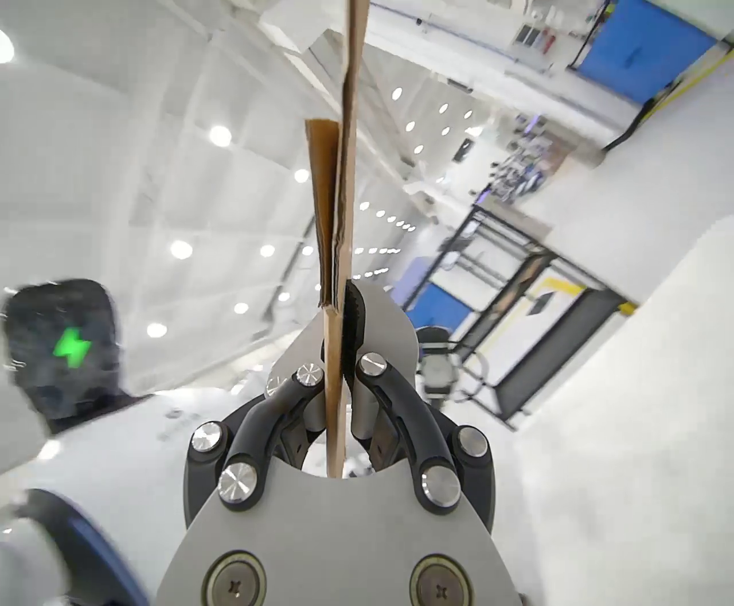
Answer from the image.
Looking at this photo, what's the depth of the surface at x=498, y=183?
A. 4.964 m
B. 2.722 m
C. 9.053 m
A
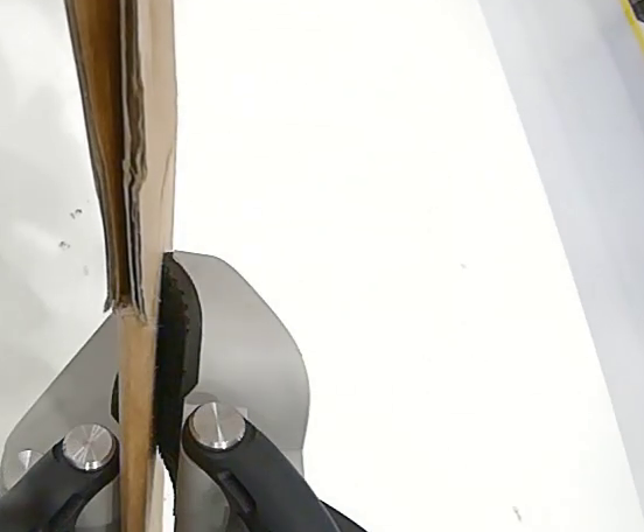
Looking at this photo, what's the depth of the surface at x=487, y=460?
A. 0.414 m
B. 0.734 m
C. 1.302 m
A
